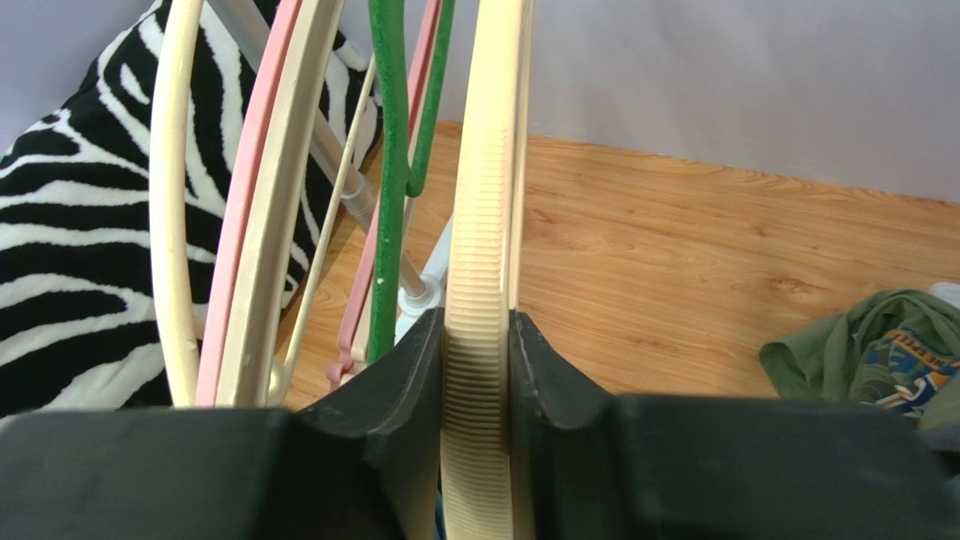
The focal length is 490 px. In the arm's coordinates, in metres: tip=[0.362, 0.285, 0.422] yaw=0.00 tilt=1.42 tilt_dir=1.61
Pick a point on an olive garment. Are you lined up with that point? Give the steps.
Olive garment: pixel (868, 349)
Spot straight below the gripper: (471, 323)
Gap right in the picture ≈ 0.270 m
Gap up in the picture ≈ 0.085 m, after correcting for the viewing angle (in raw pixels, the point is below the landing spot)
Picture right, in the arm's axes = (cos(yaw), sin(yaw)) = (cos(0.00), sin(0.00)) = (1.000, 0.000)
Picture up, in the arm's axes = (-sin(yaw), cos(yaw)) = (0.000, 1.000)
Move = gap right · picture right + gap up · picture up = 0.270 · (1.000, 0.000) + 0.085 · (0.000, 1.000) = (0.270, 0.085) m
New position = tip + move = (0.362, 0.285) + (0.270, 0.085) = (0.632, 0.370) m
Length of the move = √(0.270² + 0.085²) = 0.283 m
Lined up (within 0.02 m)? 0.283 ≥ 0.02, so no
